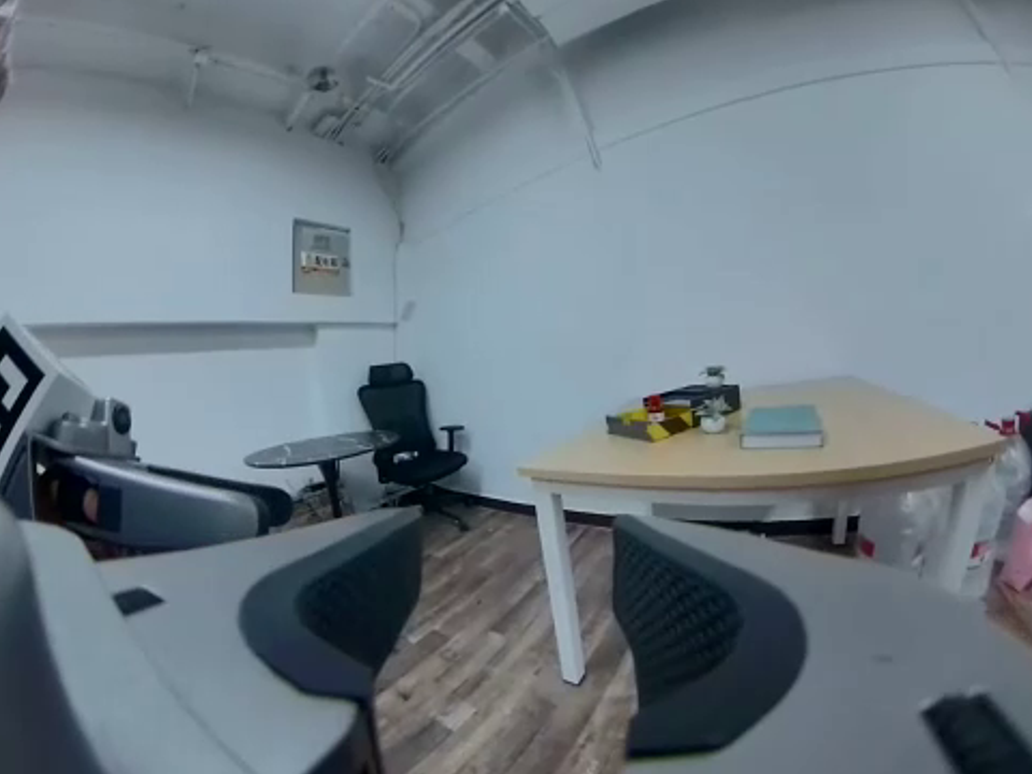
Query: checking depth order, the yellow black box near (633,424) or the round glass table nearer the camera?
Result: The yellow black box
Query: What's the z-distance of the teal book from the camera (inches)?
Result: 21.7 inches
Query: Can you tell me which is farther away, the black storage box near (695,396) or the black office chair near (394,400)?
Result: The black office chair
